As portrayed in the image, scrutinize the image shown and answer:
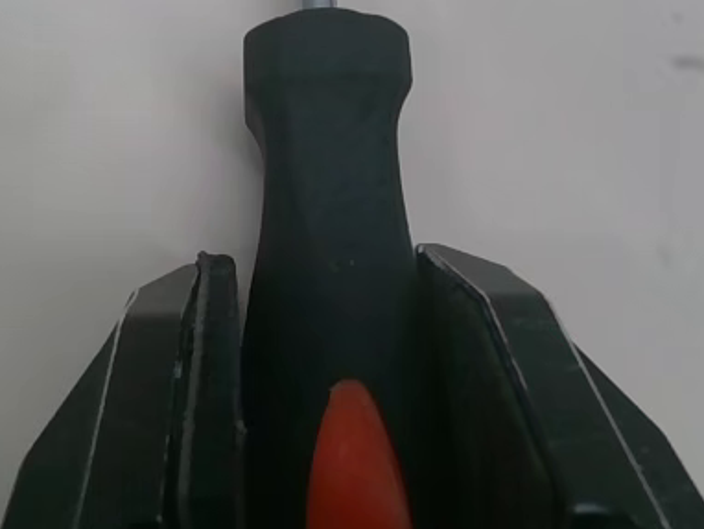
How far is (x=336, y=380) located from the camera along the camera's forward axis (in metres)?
0.081

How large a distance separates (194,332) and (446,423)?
0.029m

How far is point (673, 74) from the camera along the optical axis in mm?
122

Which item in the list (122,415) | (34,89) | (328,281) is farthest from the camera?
(34,89)

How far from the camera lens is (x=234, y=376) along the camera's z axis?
0.235 ft

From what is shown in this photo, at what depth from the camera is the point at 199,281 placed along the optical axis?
0.086 m

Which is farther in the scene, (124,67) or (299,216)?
(124,67)

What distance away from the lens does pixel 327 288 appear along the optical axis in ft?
0.276

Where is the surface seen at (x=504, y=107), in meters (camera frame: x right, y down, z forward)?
(0.024, -0.025, 0.115)

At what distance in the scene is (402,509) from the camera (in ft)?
0.250

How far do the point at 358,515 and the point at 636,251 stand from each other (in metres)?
0.065

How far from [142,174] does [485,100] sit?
0.178 ft

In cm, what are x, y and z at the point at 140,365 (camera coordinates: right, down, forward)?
(-2.0, 1.0, 6.7)

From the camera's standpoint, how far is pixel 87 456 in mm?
60

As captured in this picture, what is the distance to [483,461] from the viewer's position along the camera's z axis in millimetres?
73

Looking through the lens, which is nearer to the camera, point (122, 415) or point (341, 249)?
point (122, 415)

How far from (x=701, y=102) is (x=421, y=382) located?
74mm

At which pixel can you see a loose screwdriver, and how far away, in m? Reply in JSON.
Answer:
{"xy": [327, 126], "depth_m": 0.089}
